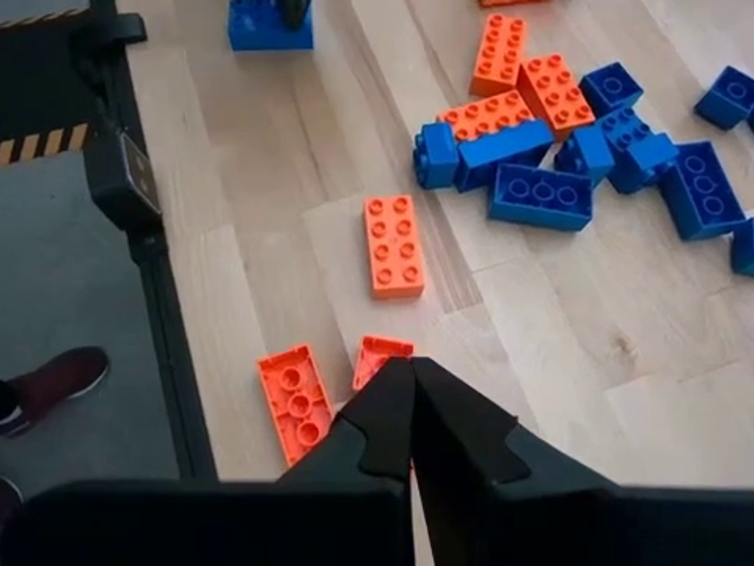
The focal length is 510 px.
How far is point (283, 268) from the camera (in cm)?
33.4
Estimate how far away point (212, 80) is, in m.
0.387
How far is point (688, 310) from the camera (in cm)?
32.9
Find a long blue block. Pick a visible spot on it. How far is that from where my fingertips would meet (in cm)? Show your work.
Where the fingertips would meet: pixel (415, 372), depth ~ 10.9 cm
Long blue block: pixel (696, 189), depth ~ 33.8 cm
Ahead = object depth - fingertip depth = 33.8 - 10.9 = 22.9 cm
Right of the fingertips ~ 21.0 cm
Down from the fingertips ~ -8.2 cm
Total distance = sqrt(ahead**2 + right**2 + down**2) = sqrt(22.9**2 + 21.0**2 + (-8.2)**2) = 32.1 cm
